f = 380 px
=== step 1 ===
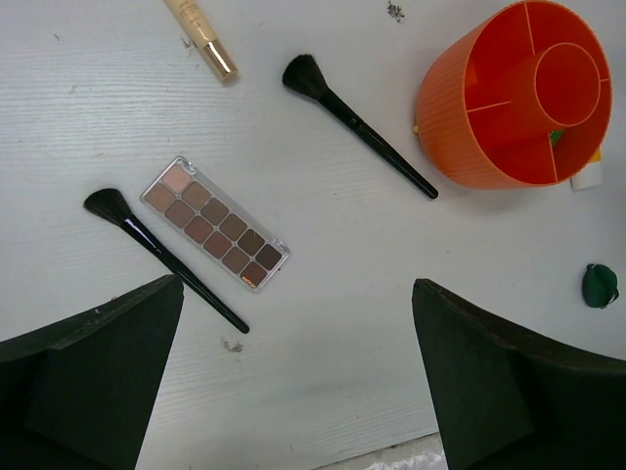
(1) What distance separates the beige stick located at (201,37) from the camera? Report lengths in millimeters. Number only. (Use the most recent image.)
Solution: 314
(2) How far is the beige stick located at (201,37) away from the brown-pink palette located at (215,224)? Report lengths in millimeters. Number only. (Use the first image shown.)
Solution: 156
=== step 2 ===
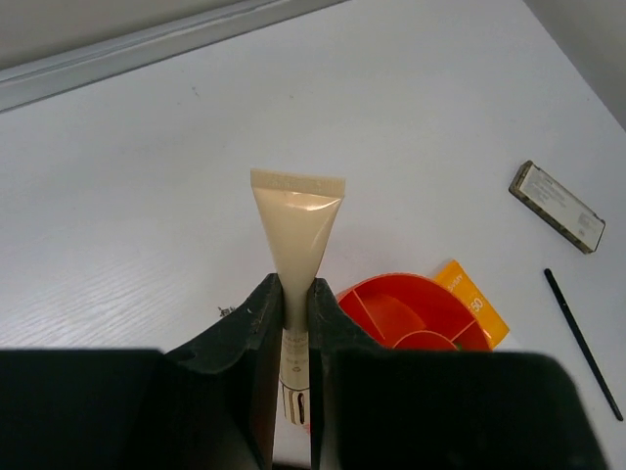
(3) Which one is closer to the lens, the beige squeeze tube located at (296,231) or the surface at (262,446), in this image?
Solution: surface at (262,446)
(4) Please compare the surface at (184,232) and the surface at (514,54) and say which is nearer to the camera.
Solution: surface at (184,232)
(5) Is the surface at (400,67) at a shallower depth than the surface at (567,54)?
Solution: Yes.
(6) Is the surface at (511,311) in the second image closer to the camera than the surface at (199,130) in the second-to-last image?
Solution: No.
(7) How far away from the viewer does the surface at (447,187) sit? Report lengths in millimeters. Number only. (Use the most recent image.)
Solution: 439
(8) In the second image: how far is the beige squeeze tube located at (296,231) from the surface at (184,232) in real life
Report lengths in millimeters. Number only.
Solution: 247
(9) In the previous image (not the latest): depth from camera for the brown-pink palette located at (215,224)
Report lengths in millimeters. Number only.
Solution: 336
